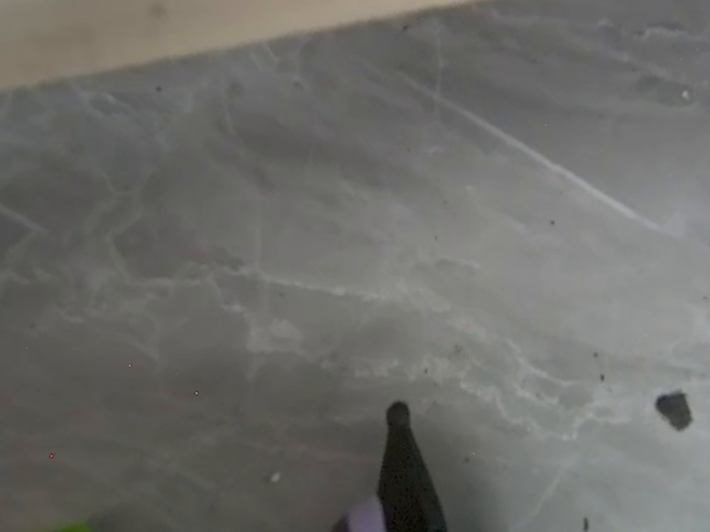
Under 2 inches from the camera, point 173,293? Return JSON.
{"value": false}
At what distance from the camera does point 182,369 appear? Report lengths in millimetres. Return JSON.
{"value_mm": 123}
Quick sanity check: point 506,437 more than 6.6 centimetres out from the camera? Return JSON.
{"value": true}
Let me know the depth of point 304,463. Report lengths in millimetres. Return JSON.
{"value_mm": 118}
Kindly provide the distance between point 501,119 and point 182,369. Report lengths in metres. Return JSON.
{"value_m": 0.081}
